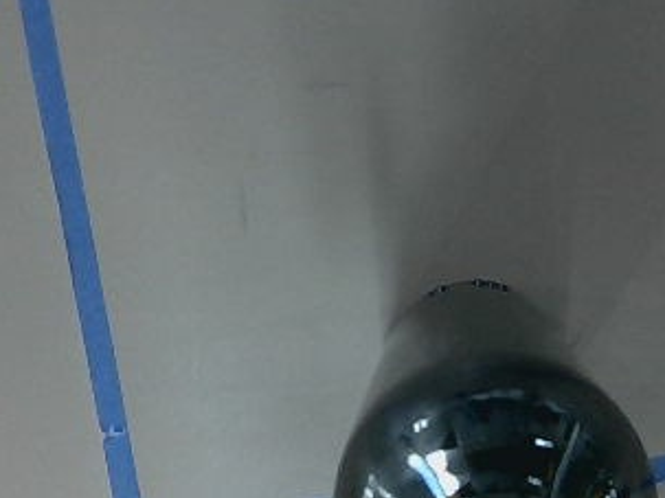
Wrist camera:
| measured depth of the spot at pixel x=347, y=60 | 35.9cm |
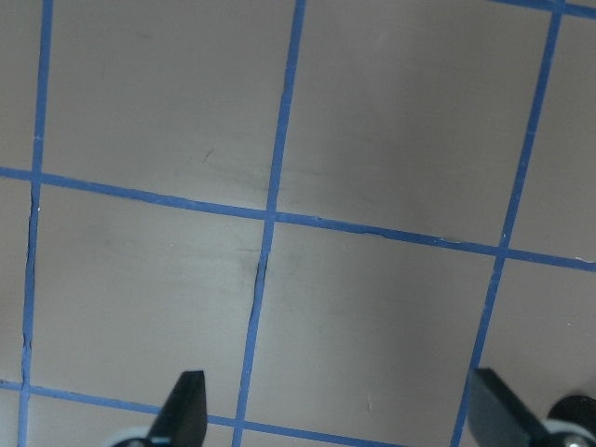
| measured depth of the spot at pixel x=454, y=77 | 41.5cm |
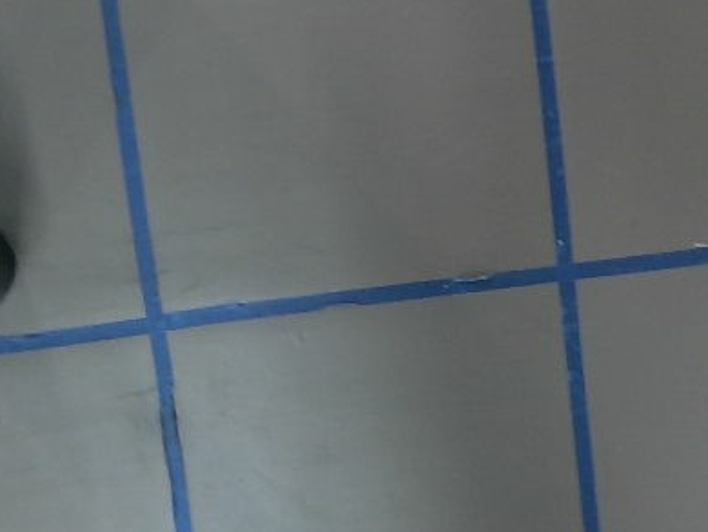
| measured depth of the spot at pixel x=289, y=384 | 48.8cm |
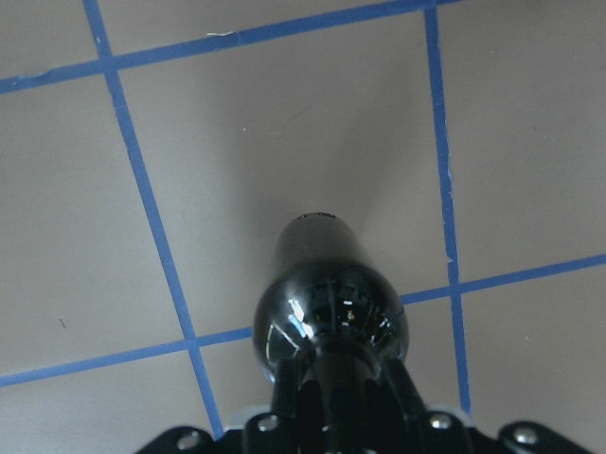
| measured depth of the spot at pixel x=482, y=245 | 38.2cm |
